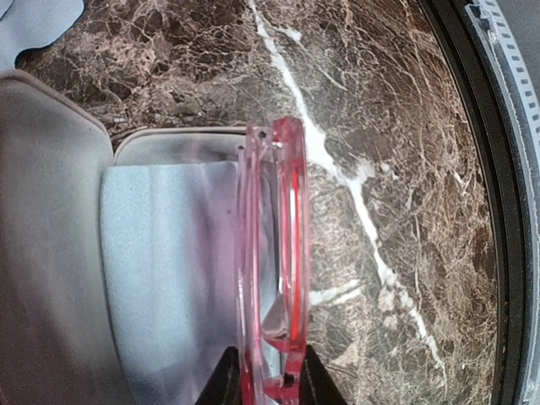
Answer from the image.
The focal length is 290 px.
[request] The point at (463, 224): less than 35 cm from camera?
[reply] Yes
[request] Give the depth of the point at (367, 329) relative to the camera. In cm, please.
[reply] I'd say 13.1 cm.
[request] Tell me the distance from the viewpoint to the point at (375, 109). In cm, please.
[reply] The camera is 13.2 cm from the point at (375, 109).
[request] How far away does the point at (228, 13) sit from the point where this was shot in cm?
[reply] Roughly 11.8 cm.
[request] Determine whether the point at (452, 218) or the point at (256, 87) is closer to the camera.
[reply] Looks like the point at (256, 87).
[request] How far does the point at (412, 351) lie from the point of view of this shot in cm?
[reply] 13.7 cm.
[request] what's the real distance the point at (452, 218) to the point at (375, 109)
In cm, please.
[reply] About 7.8 cm apart.
